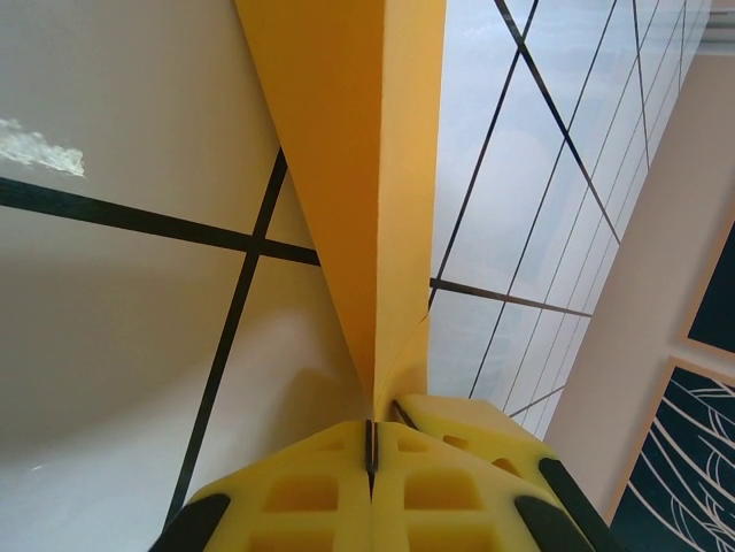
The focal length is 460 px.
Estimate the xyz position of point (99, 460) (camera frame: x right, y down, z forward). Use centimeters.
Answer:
(-5.4, 3.7, 9.1)

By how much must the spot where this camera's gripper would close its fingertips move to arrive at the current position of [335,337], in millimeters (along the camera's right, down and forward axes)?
(-11, -16, 49)

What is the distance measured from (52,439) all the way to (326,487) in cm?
5.2

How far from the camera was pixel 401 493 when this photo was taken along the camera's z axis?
0.064 meters

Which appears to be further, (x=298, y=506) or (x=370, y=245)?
(x=370, y=245)

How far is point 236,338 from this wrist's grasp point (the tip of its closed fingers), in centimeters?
4.1

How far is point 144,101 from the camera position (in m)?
0.075

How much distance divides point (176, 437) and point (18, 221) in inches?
2.34

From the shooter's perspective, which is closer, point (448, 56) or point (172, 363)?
point (172, 363)

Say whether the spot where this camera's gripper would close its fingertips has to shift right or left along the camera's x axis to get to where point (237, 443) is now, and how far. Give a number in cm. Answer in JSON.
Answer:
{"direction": "left", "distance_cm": 3.6}

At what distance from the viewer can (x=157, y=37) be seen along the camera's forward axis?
0.242ft

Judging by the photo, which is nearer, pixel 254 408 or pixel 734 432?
pixel 254 408

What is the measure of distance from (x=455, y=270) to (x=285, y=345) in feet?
0.323

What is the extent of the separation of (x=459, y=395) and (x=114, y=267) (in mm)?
219

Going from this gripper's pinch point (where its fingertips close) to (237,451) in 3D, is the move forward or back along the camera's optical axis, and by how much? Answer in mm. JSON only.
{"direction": "forward", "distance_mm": 30}

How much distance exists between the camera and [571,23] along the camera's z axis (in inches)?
8.35

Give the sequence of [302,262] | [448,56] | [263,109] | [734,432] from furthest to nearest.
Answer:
[734,432], [448,56], [302,262], [263,109]

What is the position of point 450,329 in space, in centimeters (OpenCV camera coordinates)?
(4.1, 2.4, 21.7)

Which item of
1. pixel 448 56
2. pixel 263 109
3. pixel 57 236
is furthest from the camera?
pixel 448 56

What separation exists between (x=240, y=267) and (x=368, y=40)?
54mm

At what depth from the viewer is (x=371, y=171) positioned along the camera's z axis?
3.86 inches

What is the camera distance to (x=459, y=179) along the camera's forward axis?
0.572 feet

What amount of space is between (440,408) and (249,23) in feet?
0.336

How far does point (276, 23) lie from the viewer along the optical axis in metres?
0.083

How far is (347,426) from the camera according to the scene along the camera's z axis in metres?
0.087

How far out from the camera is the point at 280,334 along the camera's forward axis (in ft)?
0.399

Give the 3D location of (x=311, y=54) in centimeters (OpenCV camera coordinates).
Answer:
(-1.0, -4.3, 8.6)
